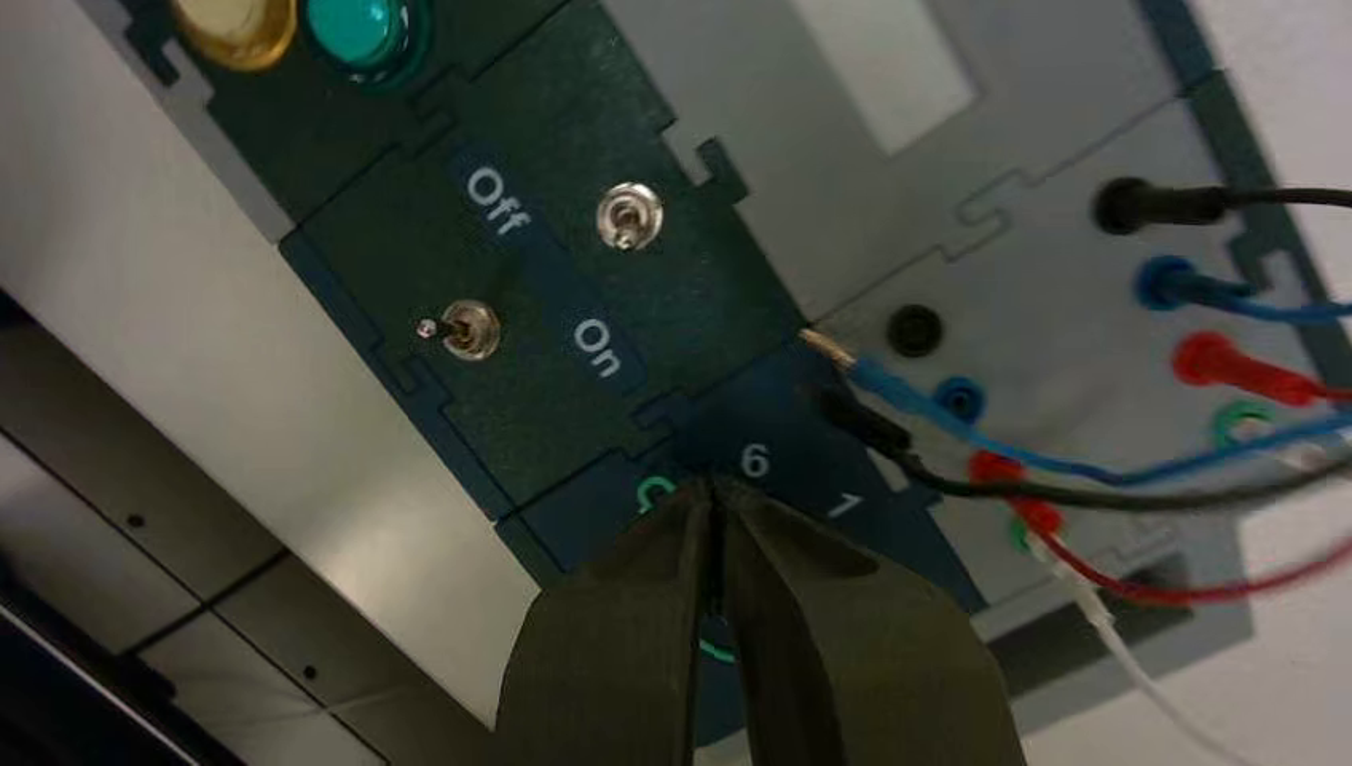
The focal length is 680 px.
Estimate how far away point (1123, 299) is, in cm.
16.9
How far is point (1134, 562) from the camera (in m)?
0.188
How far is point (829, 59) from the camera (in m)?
0.161
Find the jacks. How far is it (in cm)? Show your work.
Location: (912, 331)
Opposite edges: (894, 351), (933, 311)
Span in pixels = sqrt((933 - 894)**2 + (351 - 311)**2) = 56 px
Actual span ~ 1.4 cm
Depth = focal length * actual span / span in pixels = 680 * 1.4 / 56 = 17.0 cm
